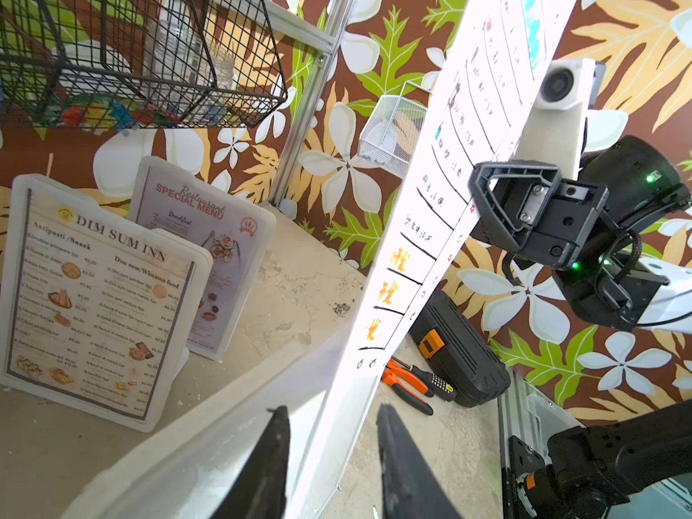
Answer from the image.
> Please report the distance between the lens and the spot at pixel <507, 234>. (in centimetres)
22 centimetres.
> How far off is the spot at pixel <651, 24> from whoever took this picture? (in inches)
18 inches.
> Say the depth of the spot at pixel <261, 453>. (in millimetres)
72 millimetres.
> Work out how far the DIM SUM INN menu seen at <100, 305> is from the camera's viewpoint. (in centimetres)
27 centimetres.
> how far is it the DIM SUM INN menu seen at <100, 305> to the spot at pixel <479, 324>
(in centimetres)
76 centimetres.
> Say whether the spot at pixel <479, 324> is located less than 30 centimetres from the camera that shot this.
Nope.
